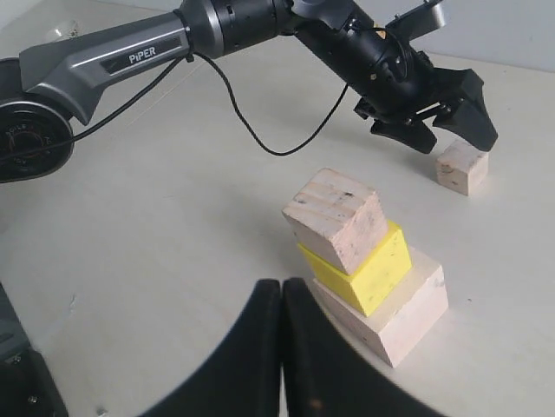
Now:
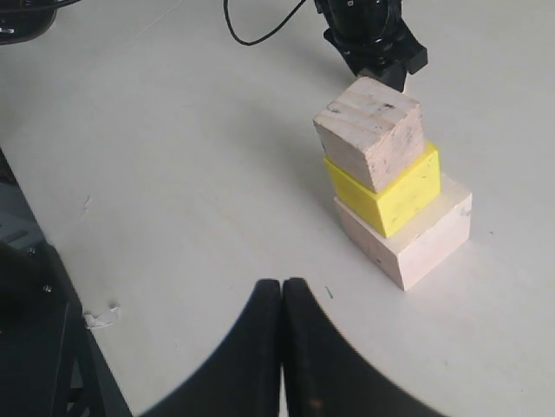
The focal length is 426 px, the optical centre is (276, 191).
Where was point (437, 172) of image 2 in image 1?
[404, 248]
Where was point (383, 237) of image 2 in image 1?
[364, 316]
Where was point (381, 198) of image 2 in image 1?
[354, 279]
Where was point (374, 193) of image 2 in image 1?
[346, 275]
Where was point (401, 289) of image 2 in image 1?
[389, 366]
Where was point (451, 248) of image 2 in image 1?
[433, 320]
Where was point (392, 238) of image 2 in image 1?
[372, 316]
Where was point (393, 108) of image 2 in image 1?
[352, 196]
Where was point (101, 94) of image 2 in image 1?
[86, 192]
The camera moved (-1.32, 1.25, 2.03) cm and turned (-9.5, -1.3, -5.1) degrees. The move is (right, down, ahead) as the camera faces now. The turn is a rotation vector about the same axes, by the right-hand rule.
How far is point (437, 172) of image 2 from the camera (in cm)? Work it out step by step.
In image 1: (404, 248)
Lens distortion: small
Without the rotation = (404, 248) rotated by (9.5, 1.3, 5.1) degrees = (411, 189)
Shift in x = 411 - 437 = -26 px
Pixels from centre = 411 - 276 = 135 px
Depth = (focal length × move right - pixels from centre × move ahead) / shift = (426 × (-1.32) - 135 × 2.03) / (-26) = (-562.32 - 274.05) / (-26) = -836.37 / (-26) = 32.2 cm
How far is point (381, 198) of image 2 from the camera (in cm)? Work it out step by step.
In image 1: (354, 279)
Lens distortion: small
Without the rotation = (354, 279) rotated by (9.5, 1.3, 5.1) degrees = (357, 214)
Shift in x = 357 - 381 = -24 px
Pixels from centre = 357 - 276 = 81 px
Depth = (focal length × move right - pixels from centre × move ahead) / shift = (426 × (-1.32) - 81 × 2.03) / (-24) = (-562.32 - 164.43) / (-24) = -726.75 / (-24) = 30.3 cm
